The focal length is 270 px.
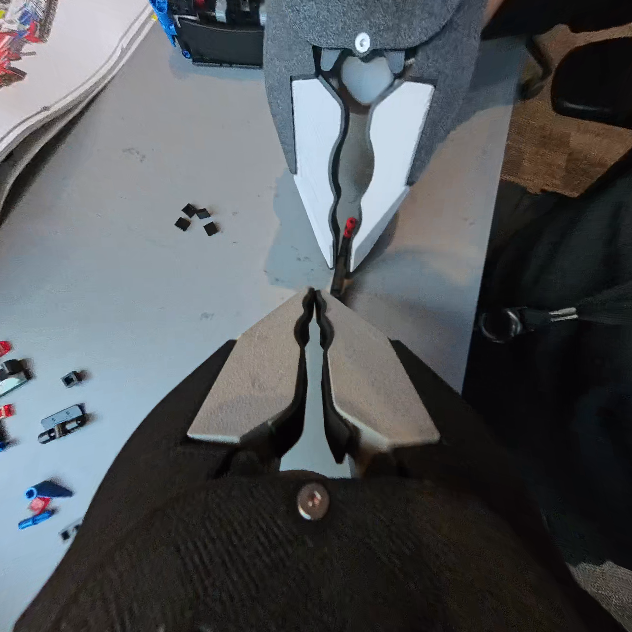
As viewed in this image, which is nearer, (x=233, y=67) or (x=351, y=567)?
(x=351, y=567)

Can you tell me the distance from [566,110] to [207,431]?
15.87 inches

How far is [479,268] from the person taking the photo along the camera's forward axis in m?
0.197

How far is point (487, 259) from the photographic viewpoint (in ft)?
0.885

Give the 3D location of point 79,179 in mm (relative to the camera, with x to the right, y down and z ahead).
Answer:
(-177, -102, 198)

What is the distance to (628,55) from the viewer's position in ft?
0.807

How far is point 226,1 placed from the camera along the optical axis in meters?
0.196

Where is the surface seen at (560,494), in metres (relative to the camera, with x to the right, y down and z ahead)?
(0.182, 0.133, 0.198)

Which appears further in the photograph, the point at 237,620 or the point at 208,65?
the point at 208,65

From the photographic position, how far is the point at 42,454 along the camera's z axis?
0.169m

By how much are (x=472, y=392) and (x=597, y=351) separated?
0.104m

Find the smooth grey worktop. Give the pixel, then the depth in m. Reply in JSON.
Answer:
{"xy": [154, 273], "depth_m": 0.189}

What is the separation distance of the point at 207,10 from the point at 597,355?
357mm

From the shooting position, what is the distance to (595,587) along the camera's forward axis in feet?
2.482

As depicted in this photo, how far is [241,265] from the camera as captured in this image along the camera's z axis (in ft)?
0.631

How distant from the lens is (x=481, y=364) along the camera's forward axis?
23.7 cm

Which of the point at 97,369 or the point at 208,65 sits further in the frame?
the point at 208,65

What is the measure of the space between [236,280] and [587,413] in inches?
9.61
